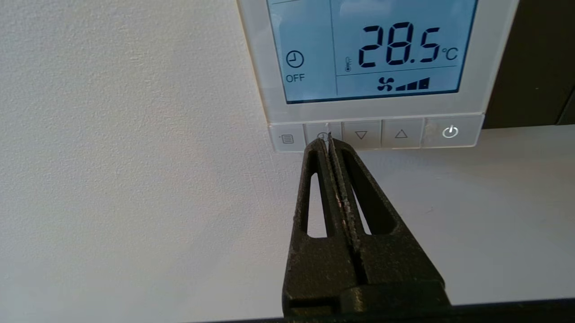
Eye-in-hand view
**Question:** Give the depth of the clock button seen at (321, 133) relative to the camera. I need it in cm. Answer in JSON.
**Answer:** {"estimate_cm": 12.5}

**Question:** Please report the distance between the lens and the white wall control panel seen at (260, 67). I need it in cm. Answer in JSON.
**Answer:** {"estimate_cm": 11.0}

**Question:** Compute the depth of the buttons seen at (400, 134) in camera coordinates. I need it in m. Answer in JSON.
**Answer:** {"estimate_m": 0.121}

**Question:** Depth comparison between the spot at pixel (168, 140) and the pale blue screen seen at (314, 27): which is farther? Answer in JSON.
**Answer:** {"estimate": "spot at pixel (168, 140)"}

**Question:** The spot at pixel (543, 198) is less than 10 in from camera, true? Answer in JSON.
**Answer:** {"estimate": true}

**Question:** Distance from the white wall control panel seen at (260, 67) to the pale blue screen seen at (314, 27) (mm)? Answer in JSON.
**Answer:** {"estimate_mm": 25}

